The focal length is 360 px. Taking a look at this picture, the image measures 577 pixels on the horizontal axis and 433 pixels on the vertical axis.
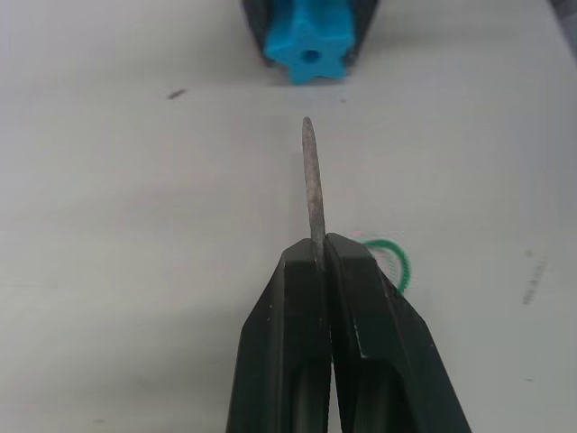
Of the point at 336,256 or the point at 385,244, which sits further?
the point at 385,244

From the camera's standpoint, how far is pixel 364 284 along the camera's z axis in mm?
69

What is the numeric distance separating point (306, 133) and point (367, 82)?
40mm

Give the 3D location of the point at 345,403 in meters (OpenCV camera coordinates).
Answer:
(0.010, 0.034, 0.063)

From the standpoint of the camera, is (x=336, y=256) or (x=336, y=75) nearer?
(x=336, y=256)

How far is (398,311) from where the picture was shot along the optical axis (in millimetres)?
67

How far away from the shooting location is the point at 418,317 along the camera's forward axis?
67 mm

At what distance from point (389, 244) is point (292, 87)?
0.255ft

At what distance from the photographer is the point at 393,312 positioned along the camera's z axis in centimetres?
6.5

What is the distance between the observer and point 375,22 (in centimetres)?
16.0

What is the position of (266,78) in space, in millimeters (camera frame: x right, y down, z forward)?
(-10, -60, 153)

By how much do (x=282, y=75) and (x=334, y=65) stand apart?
0.080 ft

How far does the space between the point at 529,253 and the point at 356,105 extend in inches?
3.24

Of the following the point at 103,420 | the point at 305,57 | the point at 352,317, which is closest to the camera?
the point at 352,317

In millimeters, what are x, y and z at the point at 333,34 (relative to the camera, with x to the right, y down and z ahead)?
(16, -66, 129)

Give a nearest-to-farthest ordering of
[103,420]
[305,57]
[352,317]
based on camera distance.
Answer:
[352,317]
[103,420]
[305,57]

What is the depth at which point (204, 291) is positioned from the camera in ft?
0.38

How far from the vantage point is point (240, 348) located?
6.3 centimetres

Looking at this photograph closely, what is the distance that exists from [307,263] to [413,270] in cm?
5.5

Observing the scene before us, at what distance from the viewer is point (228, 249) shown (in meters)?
0.12

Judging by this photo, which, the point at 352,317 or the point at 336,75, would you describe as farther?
the point at 336,75

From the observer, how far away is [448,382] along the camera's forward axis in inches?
2.24

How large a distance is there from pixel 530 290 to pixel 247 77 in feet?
0.44
